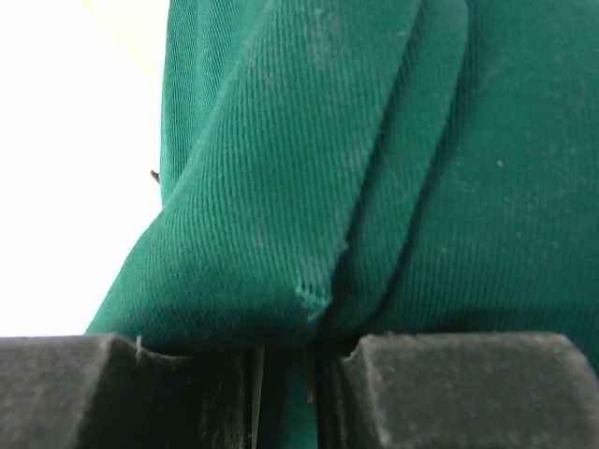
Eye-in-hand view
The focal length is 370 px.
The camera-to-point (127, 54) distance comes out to 16 inches.
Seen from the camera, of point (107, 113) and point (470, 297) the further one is point (107, 113).
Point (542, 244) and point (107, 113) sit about 25 inches from each other.
